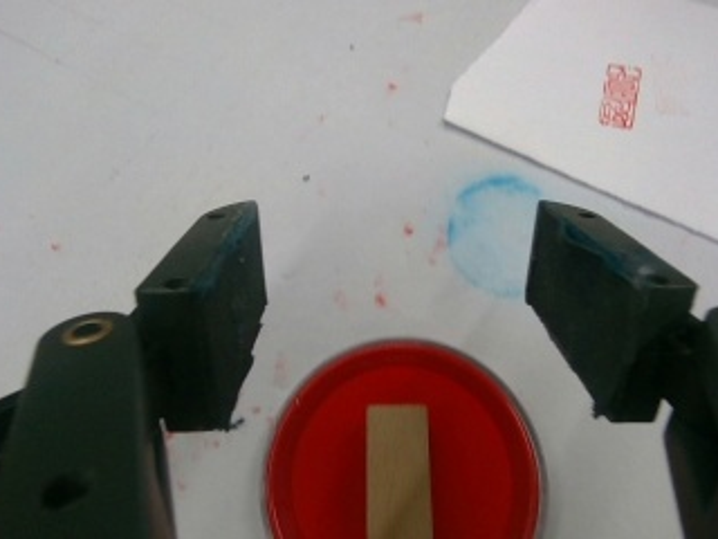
### how far away is the spot at <474, 322> from the camera in this shot
0.16 m

### So how far away from us is the spot at <180, 30> in this picture?
0.25 m

### Could you tell me how far apart the spot at <180, 30> and the spot at <474, 322> really are?
0.21 m

### From the camera, how far is the spot at <308, 371>?
0.17 m

### Depth ordering question: the spot at <164, 234> in front of the spot at <672, 499> relative to the camera? True or false?
false

### Please report the distance between the lens and the spot at <155, 216>.
0.20 m

